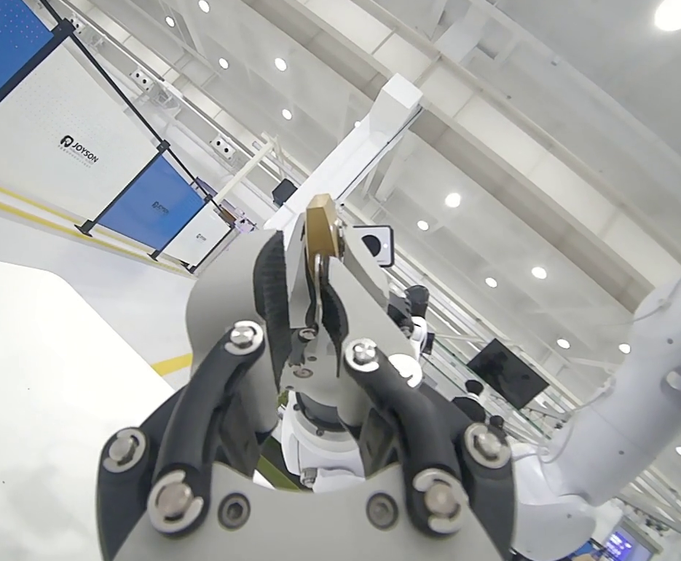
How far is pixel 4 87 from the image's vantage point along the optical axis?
5.420 feet

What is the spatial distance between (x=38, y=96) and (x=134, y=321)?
1.529 metres

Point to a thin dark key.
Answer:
(319, 274)

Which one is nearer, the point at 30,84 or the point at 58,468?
the point at 58,468

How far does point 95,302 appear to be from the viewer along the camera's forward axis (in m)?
2.085

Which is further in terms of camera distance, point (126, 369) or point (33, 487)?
point (126, 369)

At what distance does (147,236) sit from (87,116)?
1.803 metres

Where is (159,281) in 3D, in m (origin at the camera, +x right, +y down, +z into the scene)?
(-1.875, 0.017, 3.482)

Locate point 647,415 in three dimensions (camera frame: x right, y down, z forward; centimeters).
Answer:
(34.6, 15.3, 39.4)

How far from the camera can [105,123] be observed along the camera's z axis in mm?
2386

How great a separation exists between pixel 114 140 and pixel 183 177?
1075 millimetres

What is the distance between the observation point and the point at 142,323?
7.921 feet

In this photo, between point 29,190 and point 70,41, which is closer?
point 70,41

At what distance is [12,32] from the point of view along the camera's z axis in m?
1.494

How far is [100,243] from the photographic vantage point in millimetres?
2988

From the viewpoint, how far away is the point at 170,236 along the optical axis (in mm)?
4239

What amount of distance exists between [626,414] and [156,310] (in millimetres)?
3061

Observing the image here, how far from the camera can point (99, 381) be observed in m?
0.443
